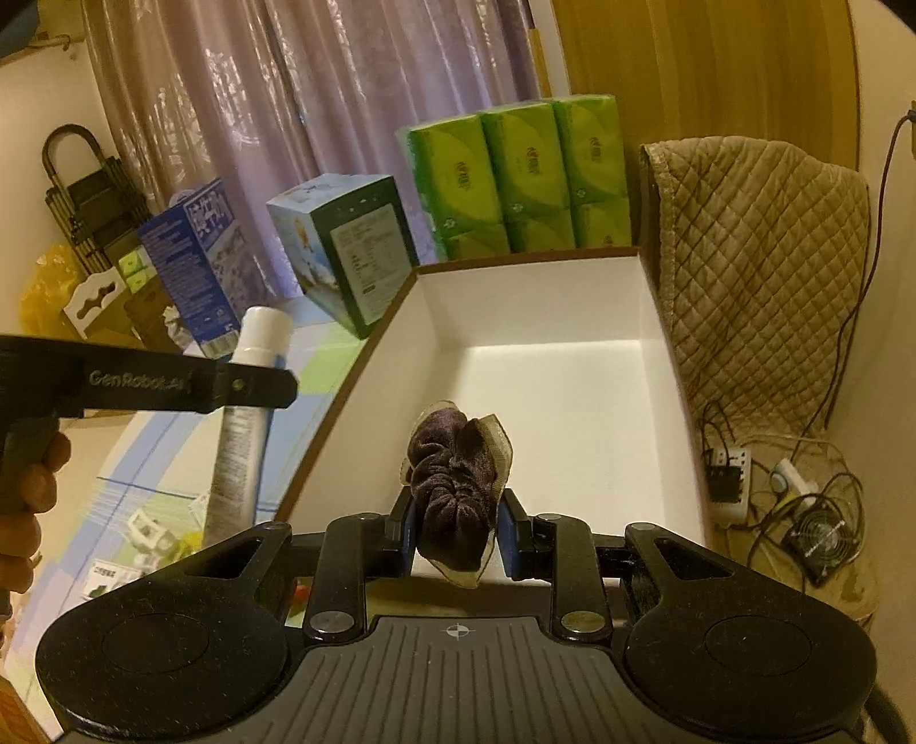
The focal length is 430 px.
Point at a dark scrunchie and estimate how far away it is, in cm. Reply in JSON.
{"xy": [453, 476], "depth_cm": 12.7}
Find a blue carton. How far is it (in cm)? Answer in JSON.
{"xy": [201, 257], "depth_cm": 54.0}
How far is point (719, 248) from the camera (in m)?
0.504
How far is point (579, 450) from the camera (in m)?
0.373
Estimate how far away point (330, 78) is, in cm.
112.4
